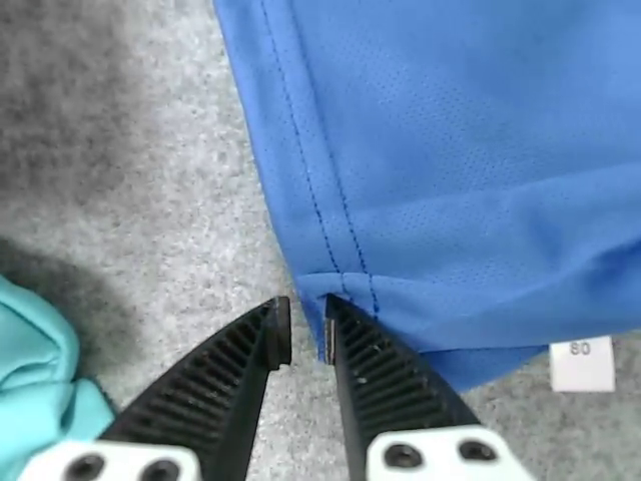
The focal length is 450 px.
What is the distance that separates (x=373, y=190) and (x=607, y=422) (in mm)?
100

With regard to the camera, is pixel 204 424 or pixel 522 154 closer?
pixel 204 424

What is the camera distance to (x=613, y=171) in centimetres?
11.6

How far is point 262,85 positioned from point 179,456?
8.7 centimetres

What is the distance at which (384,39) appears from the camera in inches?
4.58

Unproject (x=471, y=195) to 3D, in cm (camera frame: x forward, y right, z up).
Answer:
(11.9, 4.2, 1.1)

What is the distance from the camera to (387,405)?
8.7 centimetres

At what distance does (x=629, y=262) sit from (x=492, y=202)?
3.7 cm

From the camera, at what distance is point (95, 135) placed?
4.95 inches

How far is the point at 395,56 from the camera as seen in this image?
0.381ft

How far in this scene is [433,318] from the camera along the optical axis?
12.0cm

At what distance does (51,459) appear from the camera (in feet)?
0.23

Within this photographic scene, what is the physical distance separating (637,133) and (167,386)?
0.13m

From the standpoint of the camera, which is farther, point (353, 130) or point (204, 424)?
point (353, 130)

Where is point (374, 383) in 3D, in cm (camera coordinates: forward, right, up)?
(9.3, 1.3, -3.0)

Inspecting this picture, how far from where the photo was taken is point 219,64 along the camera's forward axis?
4.84 inches

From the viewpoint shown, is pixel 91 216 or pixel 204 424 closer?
pixel 204 424

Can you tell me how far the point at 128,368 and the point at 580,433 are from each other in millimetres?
135

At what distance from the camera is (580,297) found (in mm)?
116

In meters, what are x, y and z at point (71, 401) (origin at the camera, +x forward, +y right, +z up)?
(0.116, -0.060, -0.042)

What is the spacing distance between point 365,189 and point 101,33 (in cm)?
8.2
